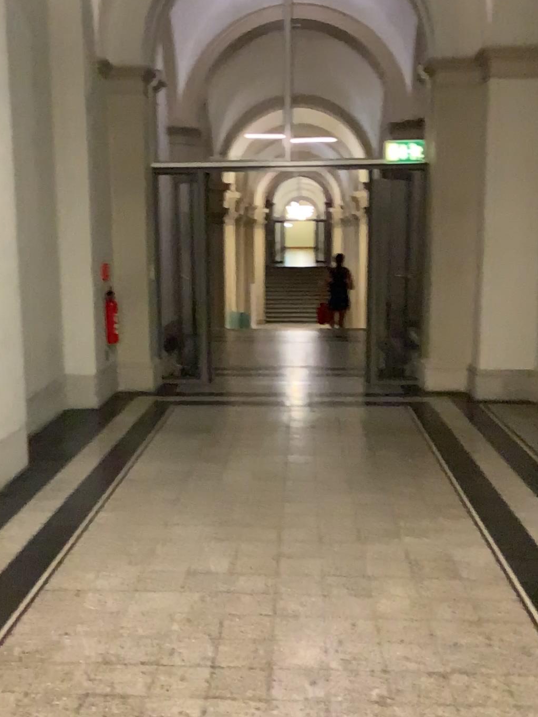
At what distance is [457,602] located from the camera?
11.3 feet

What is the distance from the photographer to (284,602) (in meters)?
3.46

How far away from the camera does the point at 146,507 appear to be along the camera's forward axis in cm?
459

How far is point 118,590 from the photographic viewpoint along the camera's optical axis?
355cm

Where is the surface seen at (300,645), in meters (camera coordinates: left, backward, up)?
(-0.11, -3.10, -1.06)

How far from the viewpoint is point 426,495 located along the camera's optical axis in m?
4.81

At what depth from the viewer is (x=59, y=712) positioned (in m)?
2.65

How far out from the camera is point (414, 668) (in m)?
2.93

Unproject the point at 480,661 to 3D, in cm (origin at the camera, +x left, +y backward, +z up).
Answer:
(-75, -298, -107)

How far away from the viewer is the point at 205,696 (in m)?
2.76

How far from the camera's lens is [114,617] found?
3299 millimetres
